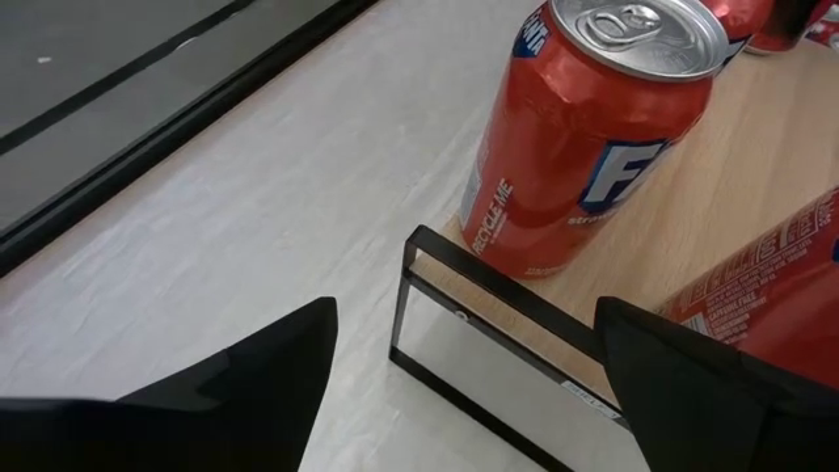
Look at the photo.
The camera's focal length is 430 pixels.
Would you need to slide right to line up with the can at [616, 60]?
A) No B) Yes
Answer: B
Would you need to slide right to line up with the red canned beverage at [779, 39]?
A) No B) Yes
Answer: B
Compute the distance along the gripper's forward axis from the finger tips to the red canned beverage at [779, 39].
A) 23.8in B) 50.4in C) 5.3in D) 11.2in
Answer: D
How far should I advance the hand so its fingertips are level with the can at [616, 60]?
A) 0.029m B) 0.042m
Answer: A
